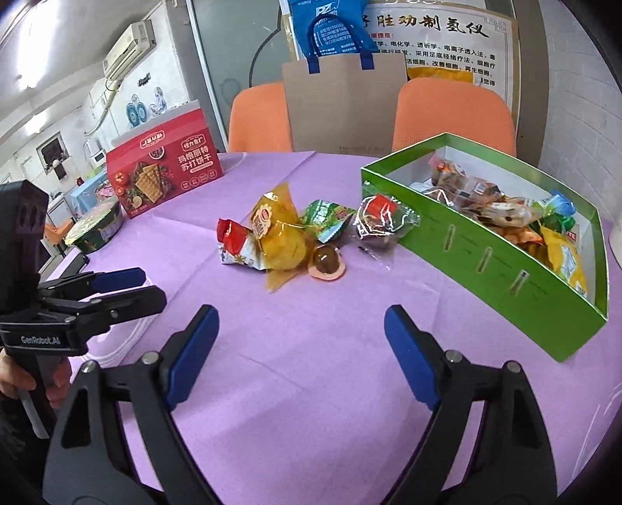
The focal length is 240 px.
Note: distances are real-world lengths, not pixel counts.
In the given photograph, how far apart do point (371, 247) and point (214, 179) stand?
35.6 cm

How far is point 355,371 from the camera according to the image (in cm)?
15.1

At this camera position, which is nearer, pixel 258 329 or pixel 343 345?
pixel 343 345

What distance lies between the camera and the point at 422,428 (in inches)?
4.17

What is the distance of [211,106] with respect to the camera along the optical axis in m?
1.27

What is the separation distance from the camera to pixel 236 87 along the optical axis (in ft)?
3.63

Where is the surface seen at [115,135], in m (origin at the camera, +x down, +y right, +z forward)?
(-1.392, -2.348, 2.127)

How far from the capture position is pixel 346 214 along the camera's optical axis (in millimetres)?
245

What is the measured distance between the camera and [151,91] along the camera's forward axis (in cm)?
140.9

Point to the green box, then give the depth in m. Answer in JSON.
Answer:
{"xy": [485, 256], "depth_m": 0.144}

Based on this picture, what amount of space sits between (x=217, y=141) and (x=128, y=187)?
126.0cm

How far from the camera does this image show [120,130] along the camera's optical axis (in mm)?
1989

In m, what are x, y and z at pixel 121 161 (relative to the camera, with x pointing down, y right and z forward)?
(-0.163, -0.350, 0.352)

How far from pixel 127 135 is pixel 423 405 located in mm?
623

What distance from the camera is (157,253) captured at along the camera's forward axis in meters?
0.30

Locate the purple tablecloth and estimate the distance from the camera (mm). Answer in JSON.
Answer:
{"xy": [311, 368], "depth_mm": 158}

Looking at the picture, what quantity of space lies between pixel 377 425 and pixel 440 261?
15.0 centimetres

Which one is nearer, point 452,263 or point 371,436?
point 371,436

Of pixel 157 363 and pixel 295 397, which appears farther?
pixel 295 397
